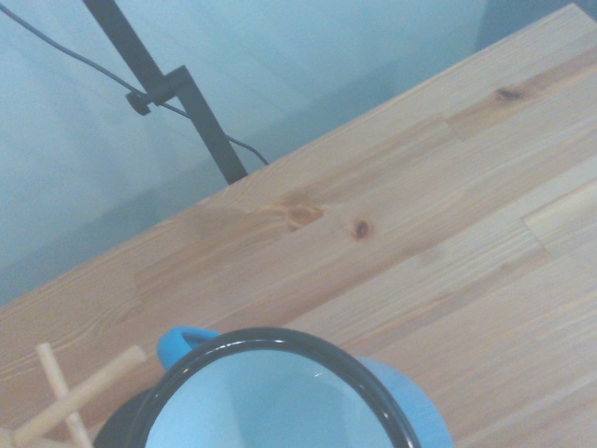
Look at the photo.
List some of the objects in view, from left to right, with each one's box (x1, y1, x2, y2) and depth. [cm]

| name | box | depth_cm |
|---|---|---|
| wooden mug rack | [0, 343, 146, 448] | 27.9 |
| black metal stand | [84, 0, 247, 184] | 62.7 |

